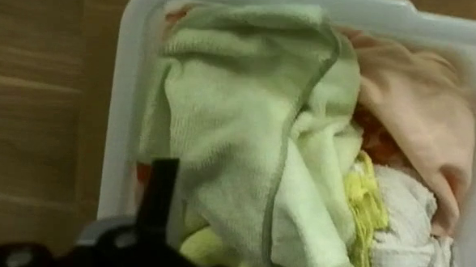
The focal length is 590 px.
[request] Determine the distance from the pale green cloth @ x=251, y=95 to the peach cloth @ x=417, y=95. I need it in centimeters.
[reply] 11.2 centimeters
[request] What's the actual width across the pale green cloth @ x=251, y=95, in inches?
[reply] 5.6 inches
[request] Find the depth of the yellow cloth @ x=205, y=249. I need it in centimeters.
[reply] 42.1 centimeters
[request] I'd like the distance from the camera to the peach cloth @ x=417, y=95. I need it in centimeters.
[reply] 39.5 centimeters
